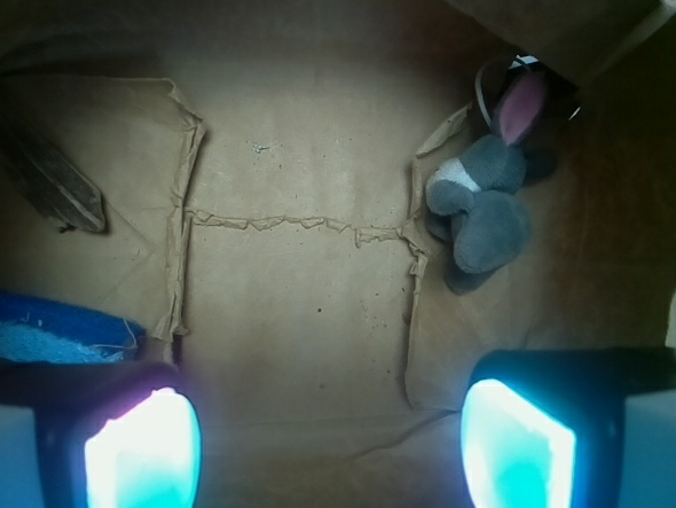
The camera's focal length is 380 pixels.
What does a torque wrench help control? How tightly a bolt is fastened
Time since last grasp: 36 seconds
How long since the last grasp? It has been 36 seconds since the last grasp.
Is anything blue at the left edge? Yes, there is a blue, fuzzy-looking item at the left edge.
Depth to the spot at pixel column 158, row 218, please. approx. 16 centimeters
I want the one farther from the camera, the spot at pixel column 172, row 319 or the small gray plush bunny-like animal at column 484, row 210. the spot at pixel column 172, row 319
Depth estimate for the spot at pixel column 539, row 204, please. approx. 17 centimeters
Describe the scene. The view looks down onto creased brown cardboard or paper, with a gray plush toy with a pink inner ear at the upper right. Something blue and fuzzy is at the left edge, and a dark, elongated object is above it. Two dark gripper fingers with brightly glowing cyan-white areas are at the bottom.
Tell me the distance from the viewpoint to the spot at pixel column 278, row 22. approx. 15 centimeters
